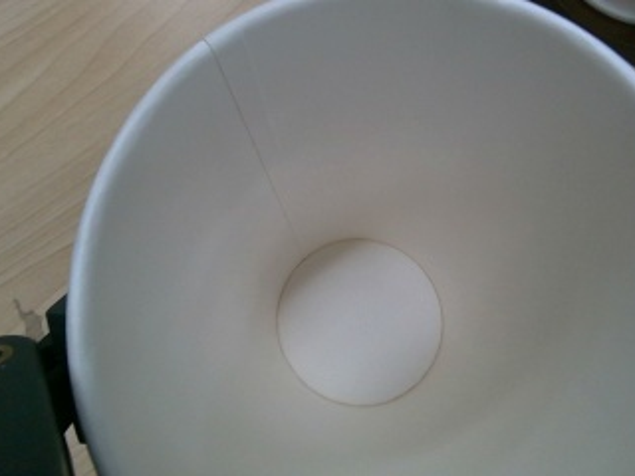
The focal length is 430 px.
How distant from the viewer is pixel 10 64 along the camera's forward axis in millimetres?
192

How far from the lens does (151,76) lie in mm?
190

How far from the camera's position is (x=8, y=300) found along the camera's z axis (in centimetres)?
16.7

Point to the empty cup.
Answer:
(358, 328)

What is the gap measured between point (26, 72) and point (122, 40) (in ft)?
0.140

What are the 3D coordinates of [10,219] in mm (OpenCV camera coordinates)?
(-122, -8, 174)

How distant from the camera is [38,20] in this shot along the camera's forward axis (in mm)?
197

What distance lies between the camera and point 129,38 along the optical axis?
7.67 inches

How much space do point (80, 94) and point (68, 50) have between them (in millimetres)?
23

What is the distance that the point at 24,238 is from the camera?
172mm

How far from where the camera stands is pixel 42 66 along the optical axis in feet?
0.628

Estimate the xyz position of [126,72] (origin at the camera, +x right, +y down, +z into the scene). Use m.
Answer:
(-0.084, -0.073, 0.191)

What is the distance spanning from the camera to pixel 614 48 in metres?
0.188
